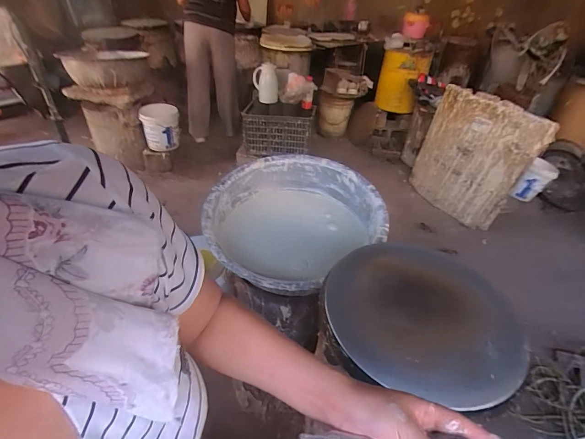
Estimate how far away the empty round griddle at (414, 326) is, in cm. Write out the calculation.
Edge pixels: (322, 286), (529, 356)
Actual size ≈ 42.2 cm
Size in pixels = √((529 − 322)² + (356 − 286)²) = 219 px
Focal length ≈ 320 px
Depth = focal length × actual size / size in pixels = 320 × 42.2 / 219 = 61.7 cm
